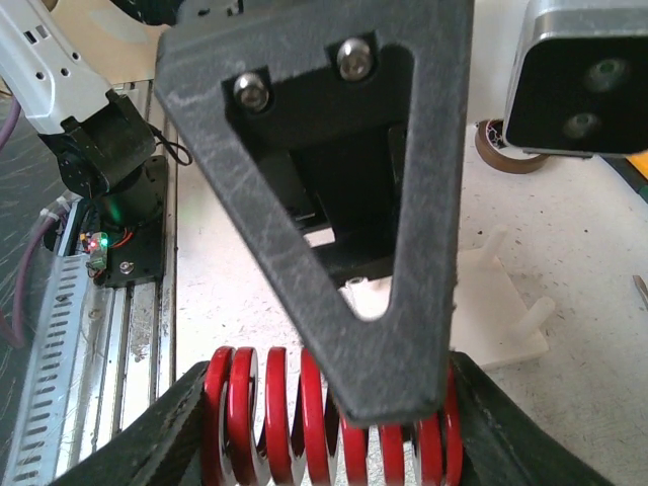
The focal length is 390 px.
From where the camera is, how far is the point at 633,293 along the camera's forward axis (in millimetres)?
396

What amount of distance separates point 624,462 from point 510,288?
16.1 cm

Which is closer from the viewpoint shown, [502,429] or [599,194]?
[502,429]

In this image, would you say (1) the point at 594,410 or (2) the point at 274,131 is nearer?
(2) the point at 274,131

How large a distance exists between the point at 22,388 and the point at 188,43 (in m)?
0.404

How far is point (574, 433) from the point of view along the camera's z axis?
317 millimetres

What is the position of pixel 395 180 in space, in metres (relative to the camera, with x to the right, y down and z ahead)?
(0.021, -0.017, 0.112)

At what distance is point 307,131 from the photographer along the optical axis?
91mm

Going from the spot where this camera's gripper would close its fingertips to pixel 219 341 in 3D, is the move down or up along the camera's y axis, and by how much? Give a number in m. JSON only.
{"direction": "down", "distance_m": 0.062}

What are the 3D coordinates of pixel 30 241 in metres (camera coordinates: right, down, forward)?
(-0.337, 0.000, 0.452)

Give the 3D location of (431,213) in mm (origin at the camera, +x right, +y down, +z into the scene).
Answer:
(19, -5, 67)

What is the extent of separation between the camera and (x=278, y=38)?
0.081 meters

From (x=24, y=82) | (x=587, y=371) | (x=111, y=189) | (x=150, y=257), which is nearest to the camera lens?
(x=24, y=82)

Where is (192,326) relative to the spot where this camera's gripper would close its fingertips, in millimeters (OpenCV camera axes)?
(-125, 50, 286)

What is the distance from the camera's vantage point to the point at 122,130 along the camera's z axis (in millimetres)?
374

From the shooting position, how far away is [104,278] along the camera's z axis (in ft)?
1.351

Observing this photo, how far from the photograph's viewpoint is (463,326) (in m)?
0.372

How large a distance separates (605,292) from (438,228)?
1.413ft

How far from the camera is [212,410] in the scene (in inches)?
3.27

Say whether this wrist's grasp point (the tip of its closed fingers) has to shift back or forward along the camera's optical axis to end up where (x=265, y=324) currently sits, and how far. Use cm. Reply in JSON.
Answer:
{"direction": "forward", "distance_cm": 28.5}

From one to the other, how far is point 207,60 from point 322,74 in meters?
0.025

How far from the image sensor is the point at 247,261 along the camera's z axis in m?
0.425

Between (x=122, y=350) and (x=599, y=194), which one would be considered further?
(x=599, y=194)

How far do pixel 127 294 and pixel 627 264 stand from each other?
1.748 feet

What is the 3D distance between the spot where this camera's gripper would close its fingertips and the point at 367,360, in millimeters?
35

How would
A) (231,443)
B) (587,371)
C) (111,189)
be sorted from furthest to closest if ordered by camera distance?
(111,189) > (587,371) > (231,443)

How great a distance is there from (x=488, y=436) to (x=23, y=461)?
398mm
